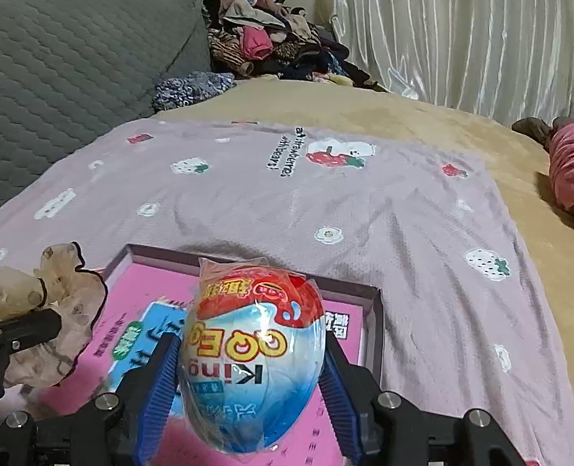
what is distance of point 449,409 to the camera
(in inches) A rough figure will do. approx. 9 in
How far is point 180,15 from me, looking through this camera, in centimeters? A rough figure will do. approx. 117 cm
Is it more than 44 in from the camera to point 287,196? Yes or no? no
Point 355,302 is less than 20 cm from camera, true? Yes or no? no
